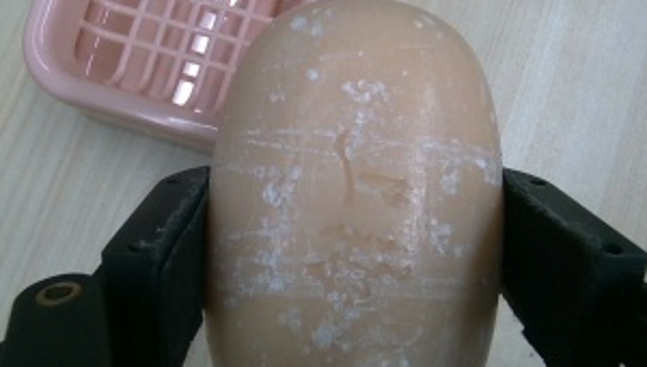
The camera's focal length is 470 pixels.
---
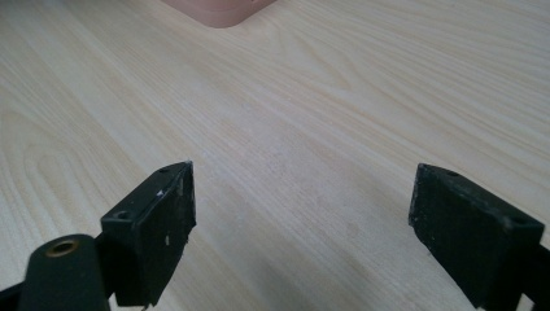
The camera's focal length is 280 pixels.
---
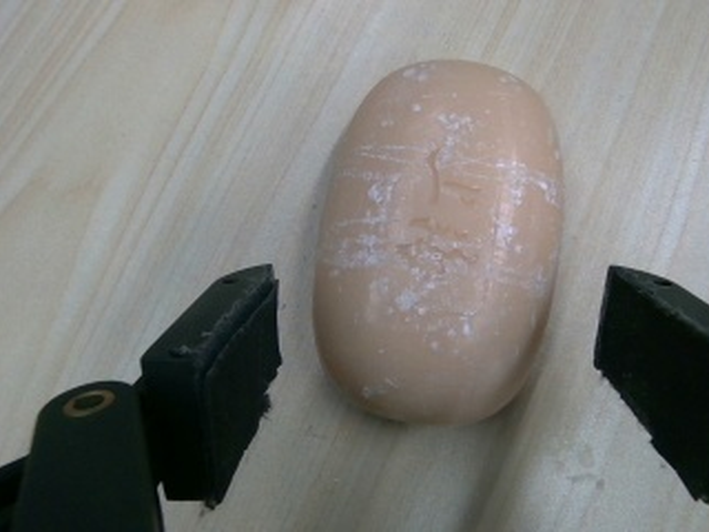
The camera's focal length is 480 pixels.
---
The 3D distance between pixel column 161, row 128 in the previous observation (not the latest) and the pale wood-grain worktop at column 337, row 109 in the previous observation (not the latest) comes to 0.109m.
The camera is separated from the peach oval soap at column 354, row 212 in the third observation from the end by 0.075m.
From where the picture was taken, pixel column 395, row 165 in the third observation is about 0.113m away.
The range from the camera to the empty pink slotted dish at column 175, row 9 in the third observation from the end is 0.156m.
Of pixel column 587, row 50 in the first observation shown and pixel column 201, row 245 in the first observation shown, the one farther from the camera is pixel column 587, row 50 in the first observation shown.
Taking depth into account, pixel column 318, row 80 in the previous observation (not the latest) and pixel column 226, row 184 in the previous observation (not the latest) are 0.096m apart.
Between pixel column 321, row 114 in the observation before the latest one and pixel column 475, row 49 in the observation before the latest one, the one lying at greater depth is pixel column 475, row 49 in the observation before the latest one.
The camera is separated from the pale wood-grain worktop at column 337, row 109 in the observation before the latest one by 0.178m.
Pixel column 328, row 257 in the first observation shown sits 0.074m from the camera.
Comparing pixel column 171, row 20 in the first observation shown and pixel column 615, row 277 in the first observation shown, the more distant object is pixel column 171, row 20 in the first observation shown.
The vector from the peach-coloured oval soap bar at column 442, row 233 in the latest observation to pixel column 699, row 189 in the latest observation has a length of 0.083m.
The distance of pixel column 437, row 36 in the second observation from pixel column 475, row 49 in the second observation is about 0.028m.
